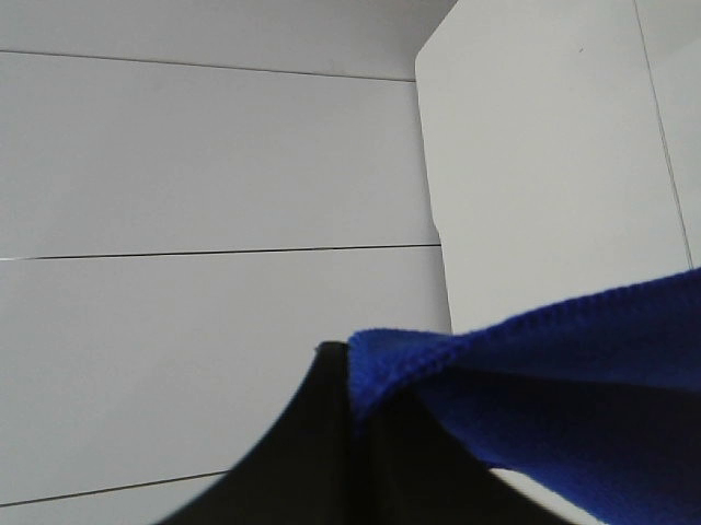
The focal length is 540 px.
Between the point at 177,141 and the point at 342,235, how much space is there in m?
0.38

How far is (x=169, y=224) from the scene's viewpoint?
3.355ft

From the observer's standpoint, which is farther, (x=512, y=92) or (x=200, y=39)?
(x=200, y=39)

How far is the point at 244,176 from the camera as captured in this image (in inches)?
42.88

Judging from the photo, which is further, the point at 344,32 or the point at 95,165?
the point at 344,32

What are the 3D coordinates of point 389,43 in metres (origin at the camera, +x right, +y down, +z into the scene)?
(0.096, -0.460, 1.275)

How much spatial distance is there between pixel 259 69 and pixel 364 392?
1.15m

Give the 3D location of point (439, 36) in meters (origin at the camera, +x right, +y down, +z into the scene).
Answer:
(0.195, -0.431, 1.158)

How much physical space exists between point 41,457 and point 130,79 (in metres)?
0.69

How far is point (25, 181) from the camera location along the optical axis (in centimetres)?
96.5

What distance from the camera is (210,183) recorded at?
106.5 cm

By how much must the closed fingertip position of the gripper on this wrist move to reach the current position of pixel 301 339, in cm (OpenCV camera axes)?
(-9.0, 16.4, 92.5)

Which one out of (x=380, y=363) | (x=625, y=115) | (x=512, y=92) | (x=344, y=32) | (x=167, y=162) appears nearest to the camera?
(x=380, y=363)

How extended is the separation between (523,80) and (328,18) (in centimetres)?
54.0

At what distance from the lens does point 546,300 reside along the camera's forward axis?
0.85m

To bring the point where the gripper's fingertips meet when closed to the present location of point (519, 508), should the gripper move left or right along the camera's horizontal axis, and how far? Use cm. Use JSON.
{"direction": "right", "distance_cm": 1.9}

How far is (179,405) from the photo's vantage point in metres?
0.95

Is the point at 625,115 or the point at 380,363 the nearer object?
the point at 380,363

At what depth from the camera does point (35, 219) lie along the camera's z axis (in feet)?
3.14

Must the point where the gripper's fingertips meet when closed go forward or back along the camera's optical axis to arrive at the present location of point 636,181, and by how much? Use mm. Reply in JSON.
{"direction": "forward", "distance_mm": 560}

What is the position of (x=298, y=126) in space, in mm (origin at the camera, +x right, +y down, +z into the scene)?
(-107, -240, 1153)

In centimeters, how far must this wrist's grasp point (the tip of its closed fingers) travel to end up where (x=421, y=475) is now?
5.3

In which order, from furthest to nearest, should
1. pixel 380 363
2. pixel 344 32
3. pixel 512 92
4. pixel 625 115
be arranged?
1. pixel 344 32
2. pixel 512 92
3. pixel 625 115
4. pixel 380 363

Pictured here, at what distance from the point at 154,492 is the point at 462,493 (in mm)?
991

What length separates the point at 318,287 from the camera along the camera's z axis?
108.2cm

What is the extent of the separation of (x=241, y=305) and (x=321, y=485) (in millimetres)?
987

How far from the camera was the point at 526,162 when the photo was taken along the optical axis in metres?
0.89
